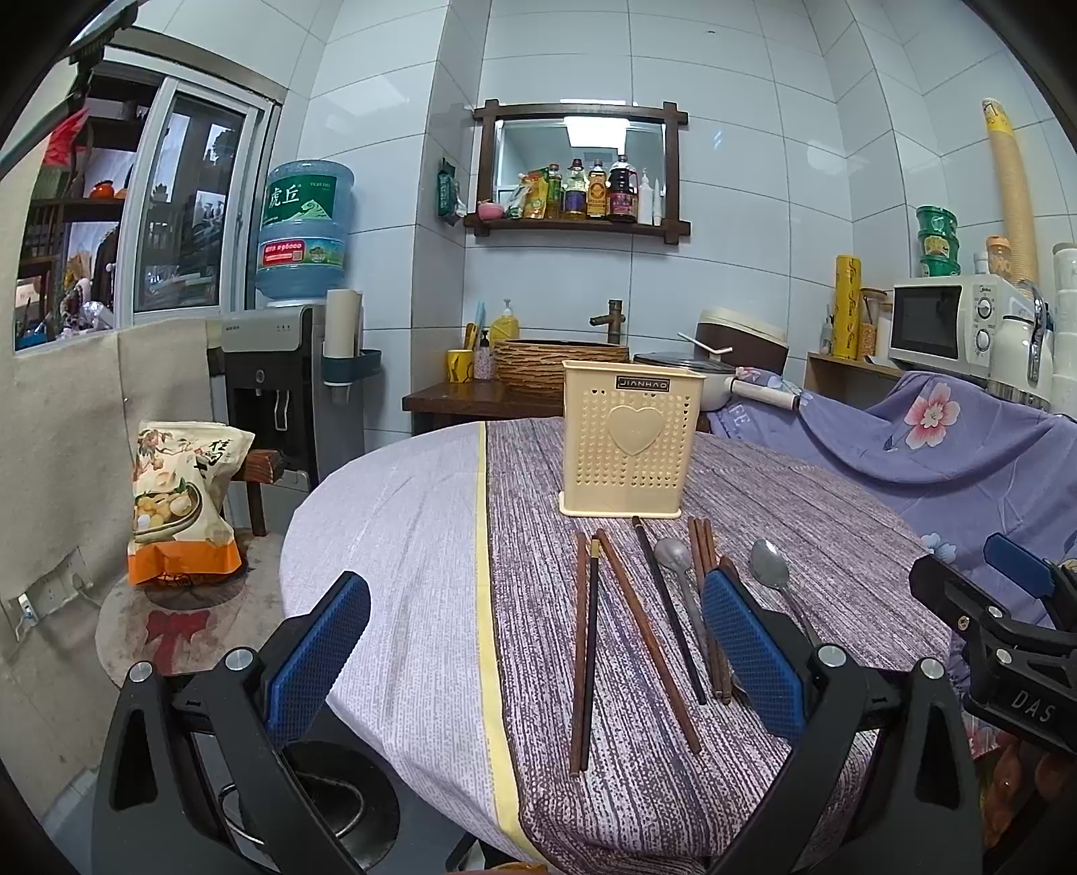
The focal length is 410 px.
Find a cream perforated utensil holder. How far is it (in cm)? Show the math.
Pixel: (630, 417)
Opposite edges: (564, 438), (692, 442)
Size in pixels = sqrt((692 - 564)**2 + (442 - 438)**2) = 128 px
Real size ~ 13.1 cm
Distance = focal length * real size / size in pixels = 410 * 13.1 / 128 = 42.0 cm
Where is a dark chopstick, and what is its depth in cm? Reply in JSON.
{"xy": [604, 539], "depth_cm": 37.0}
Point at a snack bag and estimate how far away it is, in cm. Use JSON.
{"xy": [185, 463], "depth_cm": 41.3}
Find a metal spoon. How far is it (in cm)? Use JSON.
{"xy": [768, 563], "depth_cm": 30.7}
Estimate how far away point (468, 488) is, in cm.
48.3
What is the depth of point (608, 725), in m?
0.181
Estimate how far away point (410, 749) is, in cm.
15.8
